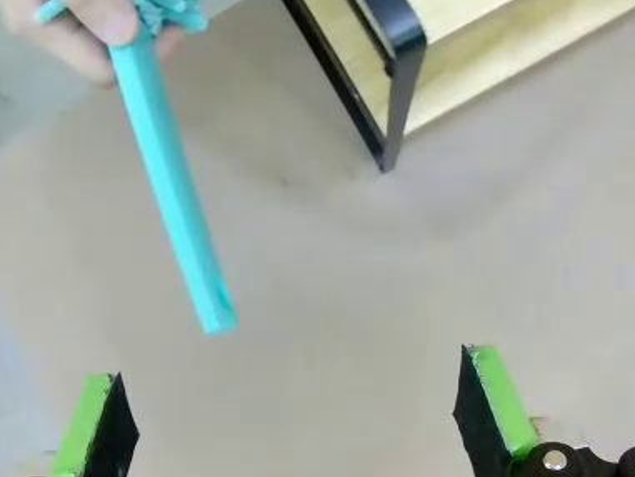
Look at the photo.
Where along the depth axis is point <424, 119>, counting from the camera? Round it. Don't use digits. fourteen inches
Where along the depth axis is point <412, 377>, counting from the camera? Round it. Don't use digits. twenty inches
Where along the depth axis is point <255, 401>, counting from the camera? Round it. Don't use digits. twenty-one inches
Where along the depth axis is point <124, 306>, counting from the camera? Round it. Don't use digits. twenty-one inches
